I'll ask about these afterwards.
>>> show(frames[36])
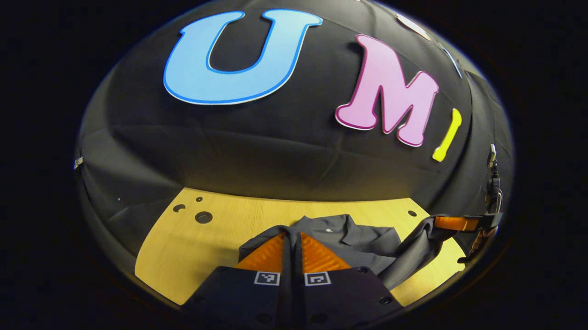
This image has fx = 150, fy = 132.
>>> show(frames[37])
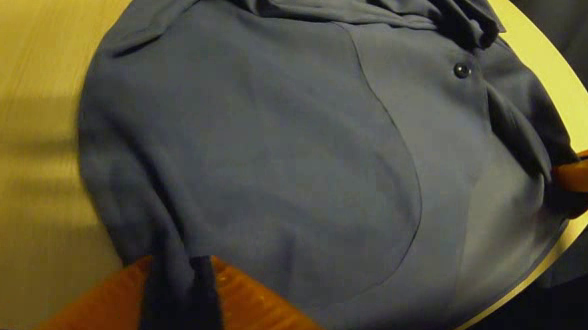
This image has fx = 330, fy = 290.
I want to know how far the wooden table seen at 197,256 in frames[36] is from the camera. Roughly 22.7 centimetres.
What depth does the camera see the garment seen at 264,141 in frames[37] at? About 18.7 centimetres.
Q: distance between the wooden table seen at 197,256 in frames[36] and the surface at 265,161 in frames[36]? About 32.5 centimetres, straight-line.
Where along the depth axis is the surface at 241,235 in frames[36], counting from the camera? About 33.0 centimetres.
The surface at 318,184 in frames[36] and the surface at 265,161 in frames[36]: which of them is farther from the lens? The surface at 318,184 in frames[36] is more distant.
